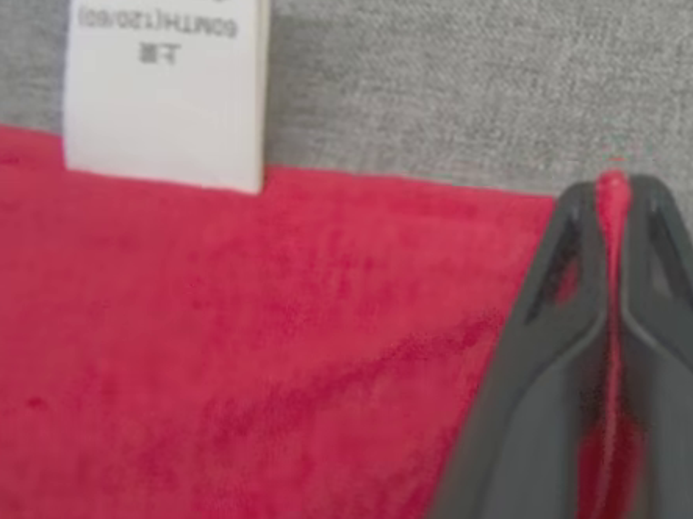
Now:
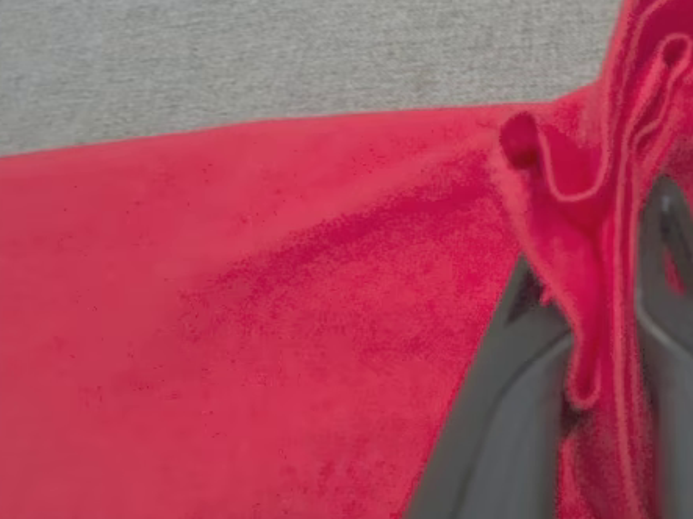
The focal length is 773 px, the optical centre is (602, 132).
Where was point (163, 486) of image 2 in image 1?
out of view
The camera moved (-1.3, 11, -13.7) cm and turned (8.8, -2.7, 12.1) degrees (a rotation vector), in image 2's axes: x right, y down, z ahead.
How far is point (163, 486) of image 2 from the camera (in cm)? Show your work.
Same point in image 1: out of view, so can't triangulate
Depth by eye ~ 13.7 cm
